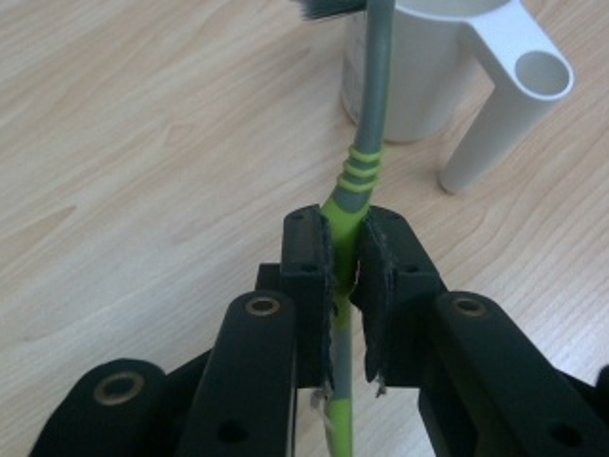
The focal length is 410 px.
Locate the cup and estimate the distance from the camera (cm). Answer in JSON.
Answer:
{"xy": [432, 65], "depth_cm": 18.1}

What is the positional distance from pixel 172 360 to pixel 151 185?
0.100 m

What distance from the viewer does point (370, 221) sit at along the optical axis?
0.321 ft

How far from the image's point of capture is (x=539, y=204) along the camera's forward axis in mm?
237

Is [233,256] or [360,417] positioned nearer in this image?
[360,417]

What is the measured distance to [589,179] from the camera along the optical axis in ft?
0.795

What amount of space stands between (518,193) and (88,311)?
0.248m

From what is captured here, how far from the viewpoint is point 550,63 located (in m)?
0.153

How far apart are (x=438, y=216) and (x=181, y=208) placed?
147 mm

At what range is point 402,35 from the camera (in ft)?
0.559

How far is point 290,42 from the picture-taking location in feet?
0.898

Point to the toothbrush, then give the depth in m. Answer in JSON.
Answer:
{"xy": [358, 172], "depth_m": 0.093}

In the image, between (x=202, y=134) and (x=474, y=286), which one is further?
(x=202, y=134)

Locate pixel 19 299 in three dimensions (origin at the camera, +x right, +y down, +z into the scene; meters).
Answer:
(-0.153, 0.038, 0.220)

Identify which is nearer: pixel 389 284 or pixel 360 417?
pixel 389 284

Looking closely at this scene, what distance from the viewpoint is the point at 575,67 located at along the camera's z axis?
26.7cm

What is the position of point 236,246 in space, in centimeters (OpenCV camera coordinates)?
(-3.8, 1.0, 23.0)

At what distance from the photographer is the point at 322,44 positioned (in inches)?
10.76

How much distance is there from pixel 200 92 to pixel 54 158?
97 mm
